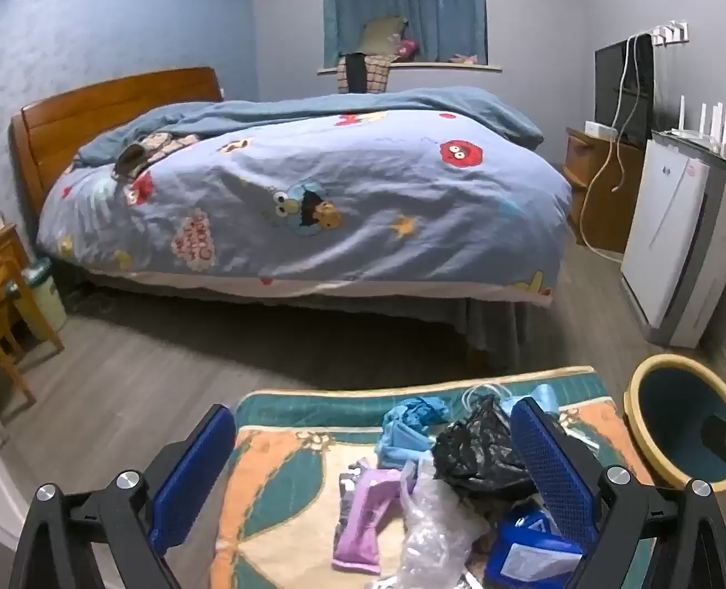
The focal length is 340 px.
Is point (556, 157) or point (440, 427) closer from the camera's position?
point (440, 427)

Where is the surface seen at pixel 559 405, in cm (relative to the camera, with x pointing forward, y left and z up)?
(39.5, -26.8, -14.9)

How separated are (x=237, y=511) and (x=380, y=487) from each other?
169 millimetres

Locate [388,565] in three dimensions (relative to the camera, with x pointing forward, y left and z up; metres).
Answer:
(0.259, -0.023, -0.265)

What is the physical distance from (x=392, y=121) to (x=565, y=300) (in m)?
0.781

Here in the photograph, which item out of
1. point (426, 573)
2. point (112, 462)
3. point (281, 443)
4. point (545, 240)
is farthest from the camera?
point (112, 462)

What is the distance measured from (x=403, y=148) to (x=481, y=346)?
1.351 ft

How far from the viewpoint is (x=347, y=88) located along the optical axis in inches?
104.47

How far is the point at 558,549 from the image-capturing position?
7.72 inches

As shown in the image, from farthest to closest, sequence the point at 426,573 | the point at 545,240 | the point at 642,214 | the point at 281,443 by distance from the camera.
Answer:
the point at 642,214
the point at 545,240
the point at 281,443
the point at 426,573

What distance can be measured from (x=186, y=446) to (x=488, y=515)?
0.331 m

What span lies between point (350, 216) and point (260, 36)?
3.348 meters

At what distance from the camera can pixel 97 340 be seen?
96.9 cm

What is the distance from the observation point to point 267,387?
0.780 meters

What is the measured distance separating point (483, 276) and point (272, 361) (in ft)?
1.882

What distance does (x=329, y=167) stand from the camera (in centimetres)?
63.7

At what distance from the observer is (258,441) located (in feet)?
1.288

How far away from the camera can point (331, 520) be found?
11.99 inches

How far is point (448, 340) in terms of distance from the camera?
2.872 feet

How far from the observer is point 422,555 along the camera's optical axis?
22.0 centimetres

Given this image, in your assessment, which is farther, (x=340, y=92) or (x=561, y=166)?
(x=340, y=92)

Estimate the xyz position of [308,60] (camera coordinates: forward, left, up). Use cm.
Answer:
(271.3, 53.4, 224.7)

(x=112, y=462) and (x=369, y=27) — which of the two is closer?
(x=112, y=462)
